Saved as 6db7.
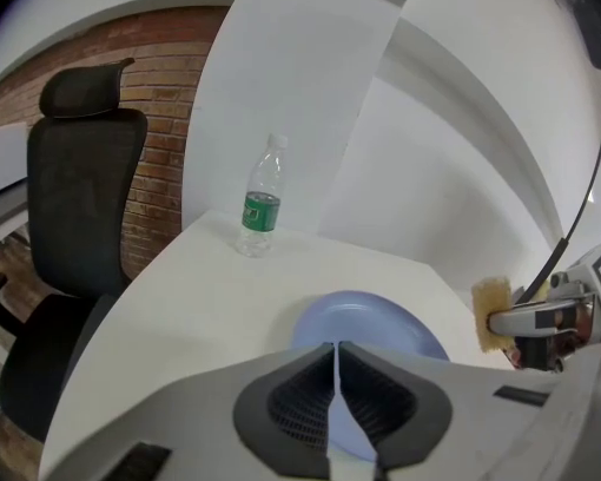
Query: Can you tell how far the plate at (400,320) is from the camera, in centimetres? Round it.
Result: 26 cm
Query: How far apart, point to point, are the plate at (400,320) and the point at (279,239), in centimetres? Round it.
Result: 32 cm
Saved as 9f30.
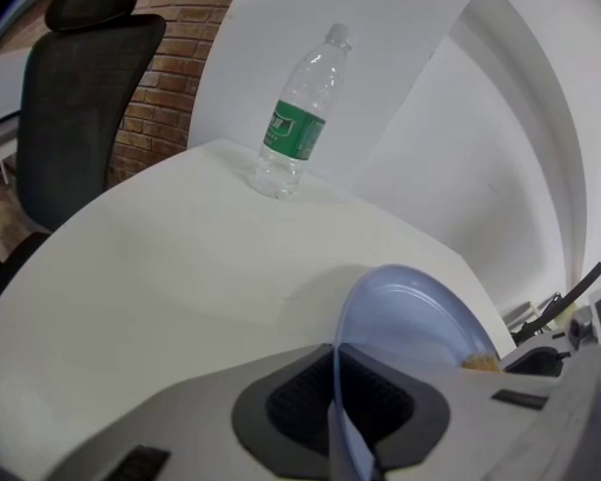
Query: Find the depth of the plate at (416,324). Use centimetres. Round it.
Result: 15 cm
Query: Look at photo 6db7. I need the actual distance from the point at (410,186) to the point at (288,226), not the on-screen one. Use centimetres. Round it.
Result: 52 cm
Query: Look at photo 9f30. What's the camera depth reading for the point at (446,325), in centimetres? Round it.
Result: 16 cm
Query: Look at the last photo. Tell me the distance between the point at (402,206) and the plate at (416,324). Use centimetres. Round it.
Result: 36 cm
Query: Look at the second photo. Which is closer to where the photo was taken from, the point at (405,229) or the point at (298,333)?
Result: the point at (298,333)
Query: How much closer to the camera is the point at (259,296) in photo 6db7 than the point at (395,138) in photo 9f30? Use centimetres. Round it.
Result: 5 cm
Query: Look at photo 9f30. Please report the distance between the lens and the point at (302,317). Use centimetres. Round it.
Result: 13 cm
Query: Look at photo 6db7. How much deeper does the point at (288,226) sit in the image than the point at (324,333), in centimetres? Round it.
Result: 29 cm
